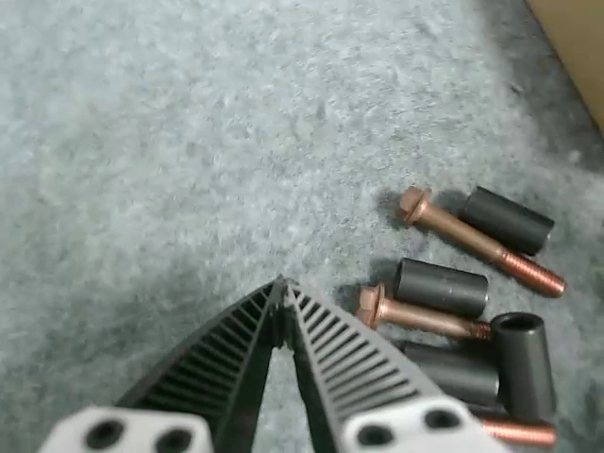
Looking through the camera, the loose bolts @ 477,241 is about 176 mm away.
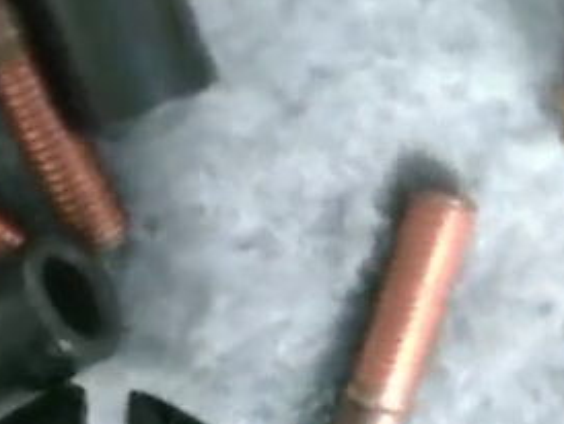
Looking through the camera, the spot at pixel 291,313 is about 129 mm away.
